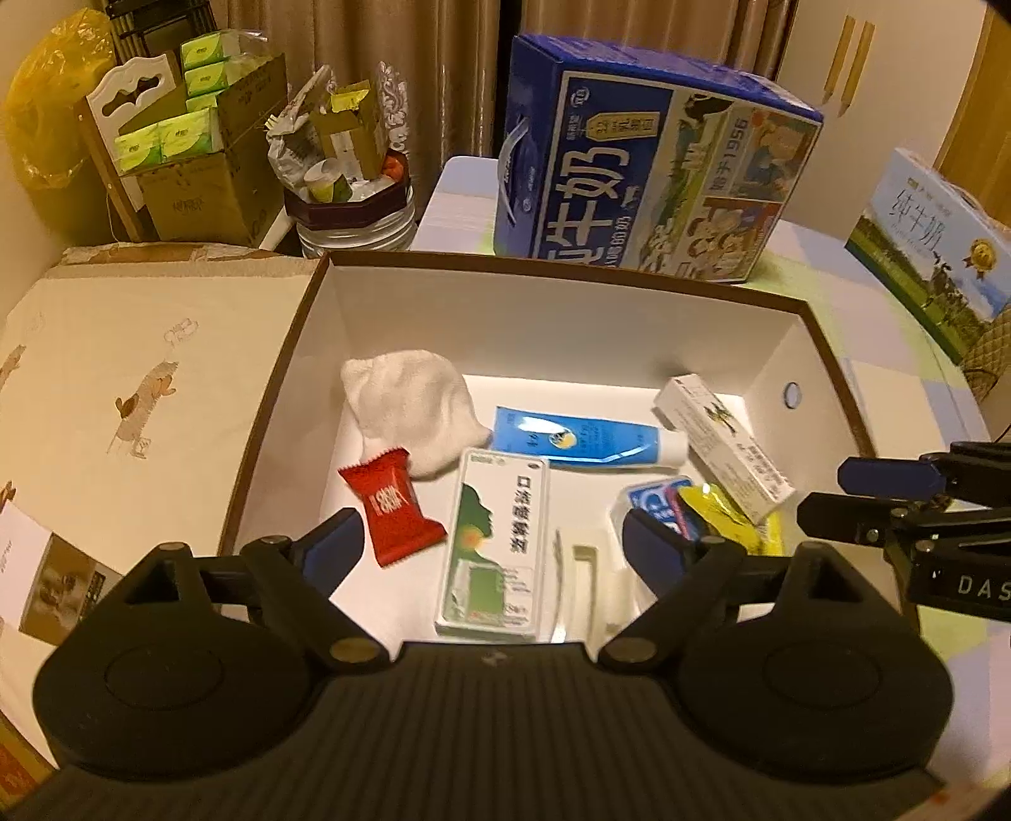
Prompt: If the wrist camera were rolled a full turn about its viewing axis before the shot, which side of the blue tube would the red candy at [398, 528] appear on, right or left?
Response: left

Prompt: If the arm picks up the red candy at [398, 528] and sets it down on the blue tube, is its sideways motion in the image rightward?
Response: yes

